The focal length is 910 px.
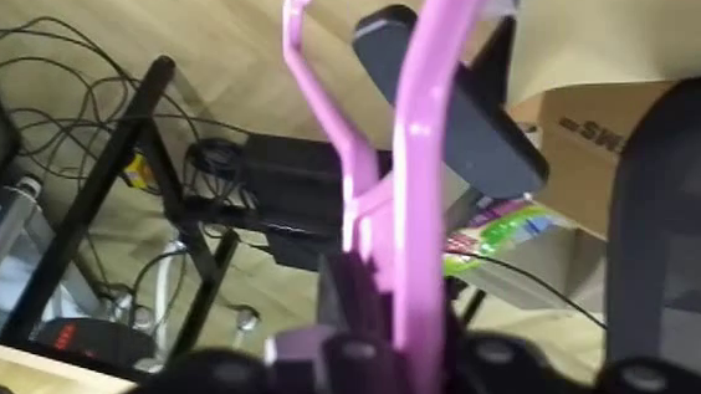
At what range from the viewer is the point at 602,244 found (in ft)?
5.74

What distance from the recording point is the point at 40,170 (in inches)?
101.42

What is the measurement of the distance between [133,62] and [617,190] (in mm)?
1339

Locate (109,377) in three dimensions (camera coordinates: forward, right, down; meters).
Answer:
(1.488, -0.403, 0.304)

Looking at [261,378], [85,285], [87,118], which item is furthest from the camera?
[85,285]

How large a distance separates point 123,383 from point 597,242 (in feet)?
2.92

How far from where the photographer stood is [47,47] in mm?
2120

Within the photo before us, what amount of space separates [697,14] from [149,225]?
193.7 centimetres

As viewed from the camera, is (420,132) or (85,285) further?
(85,285)

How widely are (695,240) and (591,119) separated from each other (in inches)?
22.11

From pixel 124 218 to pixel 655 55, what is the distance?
1923 millimetres

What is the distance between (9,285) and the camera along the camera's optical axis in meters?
2.67

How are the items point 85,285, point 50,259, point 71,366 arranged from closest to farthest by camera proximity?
point 71,366, point 50,259, point 85,285

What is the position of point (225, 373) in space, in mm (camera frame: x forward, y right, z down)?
(118, -16, 23)

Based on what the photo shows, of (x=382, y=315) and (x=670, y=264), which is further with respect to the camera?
(x=670, y=264)

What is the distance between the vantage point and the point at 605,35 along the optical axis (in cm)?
96.2

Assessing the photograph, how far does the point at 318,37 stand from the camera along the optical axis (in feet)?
6.03

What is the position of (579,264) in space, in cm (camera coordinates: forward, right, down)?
(172.3, 40.5, 12.2)

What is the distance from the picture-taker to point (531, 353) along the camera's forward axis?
13.6 cm

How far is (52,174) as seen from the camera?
2.57 m

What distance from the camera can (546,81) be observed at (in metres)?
1.02

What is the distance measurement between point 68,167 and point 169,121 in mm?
525

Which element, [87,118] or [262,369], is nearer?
[262,369]
